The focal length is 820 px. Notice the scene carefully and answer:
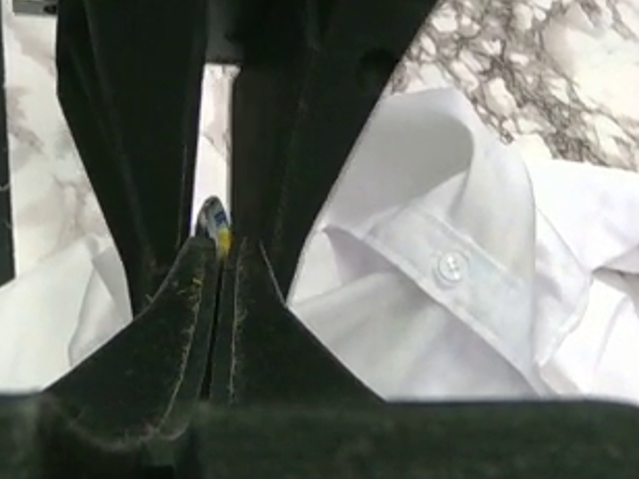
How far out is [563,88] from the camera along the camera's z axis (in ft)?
2.07

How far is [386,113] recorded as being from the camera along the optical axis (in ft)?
1.36

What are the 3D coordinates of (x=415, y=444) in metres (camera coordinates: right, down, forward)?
(0.004, 0.008, 0.034)

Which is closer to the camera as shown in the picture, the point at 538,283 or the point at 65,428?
the point at 65,428

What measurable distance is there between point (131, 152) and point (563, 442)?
0.12 m

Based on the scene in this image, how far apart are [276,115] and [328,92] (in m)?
0.01

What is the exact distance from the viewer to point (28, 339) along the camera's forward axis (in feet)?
1.57

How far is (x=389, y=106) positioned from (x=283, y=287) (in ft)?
0.87

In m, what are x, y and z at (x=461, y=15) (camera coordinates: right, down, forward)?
(0.119, -0.188, 0.676)

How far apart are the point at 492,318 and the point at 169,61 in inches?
9.15

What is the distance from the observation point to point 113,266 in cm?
49.8

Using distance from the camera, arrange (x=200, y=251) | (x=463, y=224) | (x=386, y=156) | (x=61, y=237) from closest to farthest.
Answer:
(x=200, y=251) < (x=463, y=224) < (x=386, y=156) < (x=61, y=237)

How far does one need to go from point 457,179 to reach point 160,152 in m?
0.21

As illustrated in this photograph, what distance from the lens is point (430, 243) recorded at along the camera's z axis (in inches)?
13.38

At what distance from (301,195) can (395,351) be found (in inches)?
7.79

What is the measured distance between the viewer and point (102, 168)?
17.5 cm

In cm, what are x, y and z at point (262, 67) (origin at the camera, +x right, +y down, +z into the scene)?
(-1.2, -3.5, 16.1)

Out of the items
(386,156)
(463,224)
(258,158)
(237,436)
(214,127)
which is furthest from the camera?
(214,127)

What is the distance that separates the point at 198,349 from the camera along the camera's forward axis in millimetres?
94

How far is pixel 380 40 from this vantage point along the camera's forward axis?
0.14 meters

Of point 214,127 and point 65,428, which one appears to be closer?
point 65,428

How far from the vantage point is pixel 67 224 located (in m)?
0.54

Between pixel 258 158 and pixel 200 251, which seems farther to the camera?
pixel 258 158
